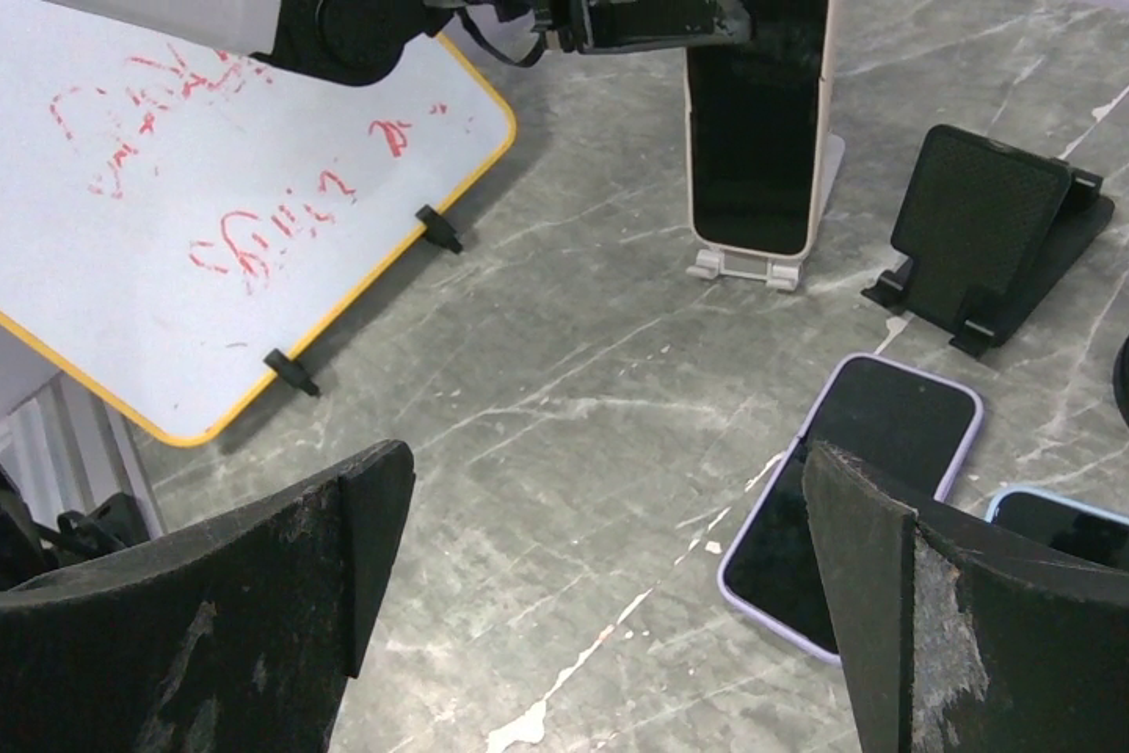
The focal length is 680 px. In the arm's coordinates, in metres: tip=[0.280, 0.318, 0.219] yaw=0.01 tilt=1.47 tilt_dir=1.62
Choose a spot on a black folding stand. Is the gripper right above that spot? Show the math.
Black folding stand: pixel (1005, 212)
Spot straight below the gripper: (751, 655)
Gap right in the image ~ 0.145 m
Gap up in the image ~ 0.170 m
Image right, in the arm's axes = (cos(yaw), sin(yaw)) = (cos(0.01), sin(0.01)) = (1.000, 0.010)
Image up, in the arm's axes = (-sin(yaw), cos(yaw)) = (-0.010, 1.000)
Move = gap right * image right + gap up * image up = 0.145 * (1.000, 0.010) + 0.170 * (-0.010, 1.000) = (0.143, 0.171) m
Target = tip + move = (0.280, 0.318) + (0.143, 0.171) = (0.423, 0.489) m
Distance to move = sqrt(0.143**2 + 0.171**2) = 0.223 m
Lined up (within 0.02 m)? 0.223 >= 0.02, so no
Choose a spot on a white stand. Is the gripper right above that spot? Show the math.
White stand: pixel (720, 262)
Spot straight below the gripper: (751, 655)
Gap right in the image ~ 0.003 m
Gap up in the image ~ 0.228 m
Image right, in the arm's axes = (cos(yaw), sin(yaw)) = (cos(0.01), sin(0.01)) = (1.000, 0.010)
Image up, in the arm's axes = (-sin(yaw), cos(yaw)) = (-0.010, 1.000)
Move = gap right * image right + gap up * image up = 0.003 * (1.000, 0.010) + 0.228 * (-0.010, 1.000) = (0.001, 0.228) m
Target = tip + move = (0.280, 0.318) + (0.001, 0.228) = (0.281, 0.546) m
Distance to move = sqrt(0.001**2 + 0.228**2) = 0.228 m
Lined up (within 0.02 m)? 0.228 >= 0.02, so no
